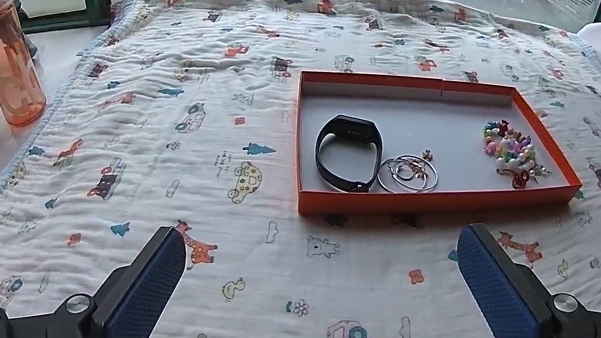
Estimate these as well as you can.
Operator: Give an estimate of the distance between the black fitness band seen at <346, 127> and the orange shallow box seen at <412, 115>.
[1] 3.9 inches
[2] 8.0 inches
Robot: 1
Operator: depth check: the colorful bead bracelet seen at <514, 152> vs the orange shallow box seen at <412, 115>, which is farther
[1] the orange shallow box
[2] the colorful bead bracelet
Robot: 1
